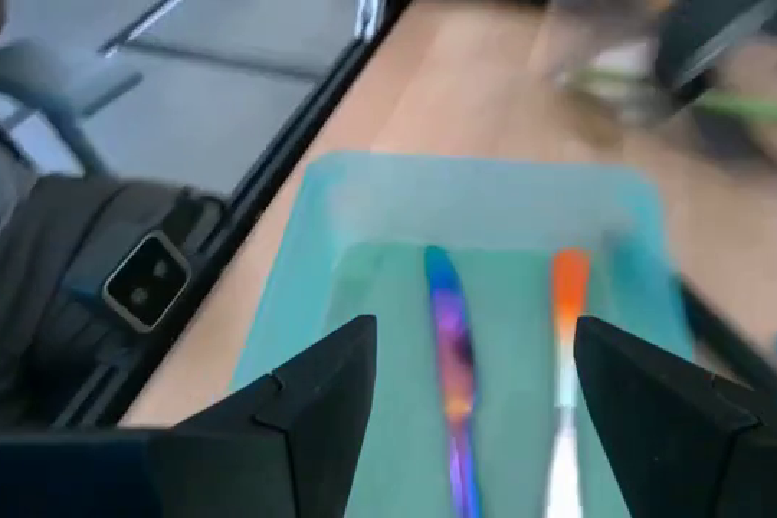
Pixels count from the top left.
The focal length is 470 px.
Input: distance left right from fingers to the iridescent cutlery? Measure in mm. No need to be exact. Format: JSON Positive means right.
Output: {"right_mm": -4}
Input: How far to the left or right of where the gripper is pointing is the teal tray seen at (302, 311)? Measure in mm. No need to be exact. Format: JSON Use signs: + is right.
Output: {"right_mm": -85}
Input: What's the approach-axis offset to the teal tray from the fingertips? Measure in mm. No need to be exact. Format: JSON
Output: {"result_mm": 133}
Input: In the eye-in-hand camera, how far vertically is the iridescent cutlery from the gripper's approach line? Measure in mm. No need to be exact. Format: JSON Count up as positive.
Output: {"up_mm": -86}
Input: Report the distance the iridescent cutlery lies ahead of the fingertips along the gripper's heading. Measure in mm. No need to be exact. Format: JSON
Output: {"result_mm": 122}
